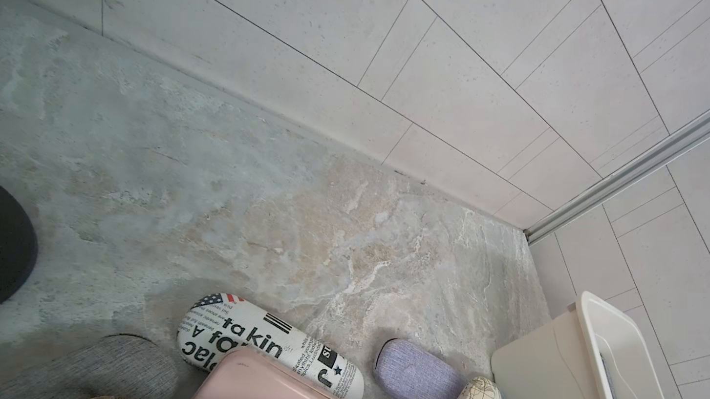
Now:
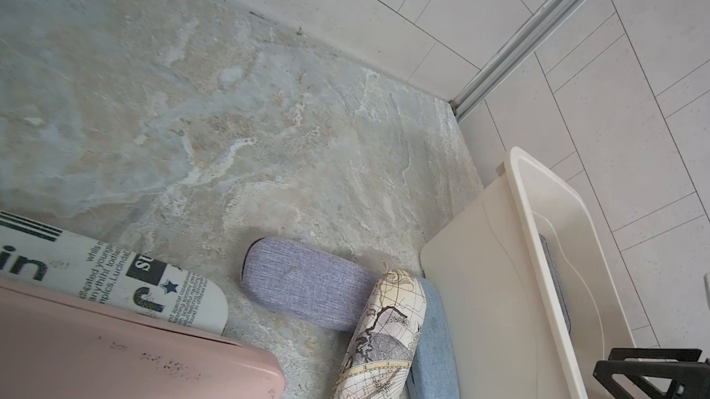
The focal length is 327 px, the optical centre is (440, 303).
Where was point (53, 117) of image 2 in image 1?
[287, 248]
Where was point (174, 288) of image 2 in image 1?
[339, 371]
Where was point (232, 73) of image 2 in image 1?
[382, 215]
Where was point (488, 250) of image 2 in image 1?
[555, 371]
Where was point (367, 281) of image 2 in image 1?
[457, 382]
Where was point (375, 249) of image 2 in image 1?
[458, 351]
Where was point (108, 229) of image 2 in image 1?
[301, 322]
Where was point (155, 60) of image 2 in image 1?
[343, 209]
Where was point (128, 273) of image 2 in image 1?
[318, 358]
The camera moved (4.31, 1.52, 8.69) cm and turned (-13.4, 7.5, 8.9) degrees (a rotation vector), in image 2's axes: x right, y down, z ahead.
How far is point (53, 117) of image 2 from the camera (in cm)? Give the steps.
Match in image 1: (287, 248)
Lens distortion: small, but non-square pixels can throw off triangulation
Estimated depth: about 22.2 cm
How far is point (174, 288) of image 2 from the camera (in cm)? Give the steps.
Match in image 1: (339, 371)
Lens distortion: small
Corrected for the turn = (339, 371) rotated by (13.4, -7.5, -8.9) degrees = (300, 314)
Shift in x = 300 - 174 = 126 px
Pixels from centre = 300 - 440 = -140 px
Depth = (focal length * move right - pixels from centre * move ahead) / shift = (327 * 4.31 - (-140) * 8.69) / 126 = (1409.37 - (-1216.6)) / 126 = 2625.97 / 126 = 20.8 cm
